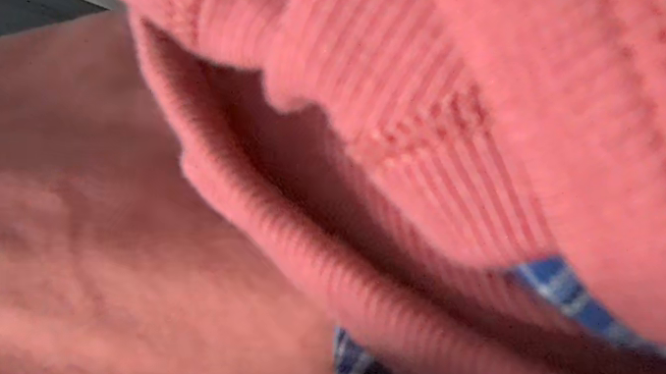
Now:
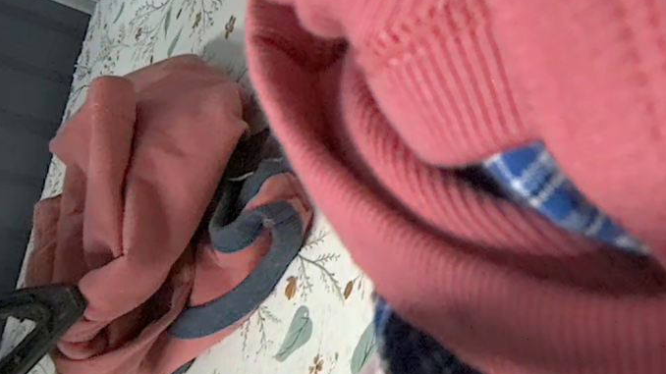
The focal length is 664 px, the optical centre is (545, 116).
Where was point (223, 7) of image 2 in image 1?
hidden
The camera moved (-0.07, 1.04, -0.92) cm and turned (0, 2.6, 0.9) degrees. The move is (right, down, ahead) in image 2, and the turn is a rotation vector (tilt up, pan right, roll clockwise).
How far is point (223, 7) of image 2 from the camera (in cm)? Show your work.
Same point in image 1: hidden, so can't triangulate
Depth ~ 51.8 cm
